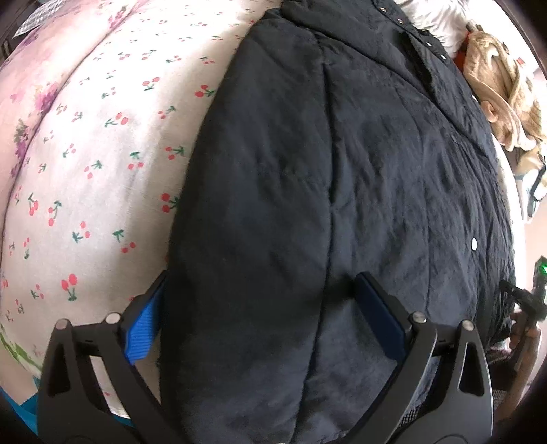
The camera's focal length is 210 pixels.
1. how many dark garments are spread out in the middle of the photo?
there's one dark garment spread out.
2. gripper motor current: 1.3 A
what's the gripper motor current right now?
it's 1.3 A
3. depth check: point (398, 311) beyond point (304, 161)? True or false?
False
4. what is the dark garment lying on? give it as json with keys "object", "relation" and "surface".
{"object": "dark garment", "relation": "on", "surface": "white printed sheet"}
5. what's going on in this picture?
a dark garment is spread out on a white sheet with a red fruit print, seen from above with black gripper parts at the bottom of the view.
